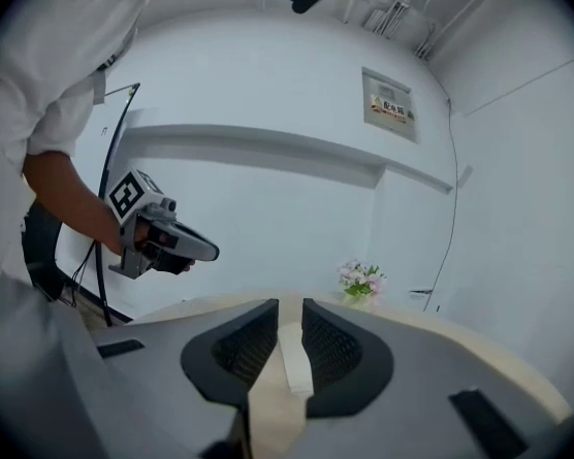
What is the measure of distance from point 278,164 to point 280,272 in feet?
2.070

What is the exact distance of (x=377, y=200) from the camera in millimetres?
870

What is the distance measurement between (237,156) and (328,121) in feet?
1.792

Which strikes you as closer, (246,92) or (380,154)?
(246,92)

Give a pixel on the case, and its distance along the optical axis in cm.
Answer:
(294, 364), 23.0 cm

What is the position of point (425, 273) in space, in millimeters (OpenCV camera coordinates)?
(1021, 337, 900)

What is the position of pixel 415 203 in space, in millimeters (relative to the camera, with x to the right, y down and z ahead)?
(866, -170, 863)

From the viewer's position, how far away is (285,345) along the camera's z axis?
0.289m

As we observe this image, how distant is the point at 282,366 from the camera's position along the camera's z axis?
238 mm

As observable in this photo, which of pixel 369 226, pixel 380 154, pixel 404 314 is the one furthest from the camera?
pixel 369 226

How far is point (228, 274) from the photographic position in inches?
33.91

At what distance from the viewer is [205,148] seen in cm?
80.5

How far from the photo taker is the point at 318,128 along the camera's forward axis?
2.366 feet

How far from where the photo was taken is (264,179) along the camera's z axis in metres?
0.858

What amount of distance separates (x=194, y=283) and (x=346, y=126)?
4.137ft

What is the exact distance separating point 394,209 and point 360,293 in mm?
668

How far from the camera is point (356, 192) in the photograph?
3.039 feet
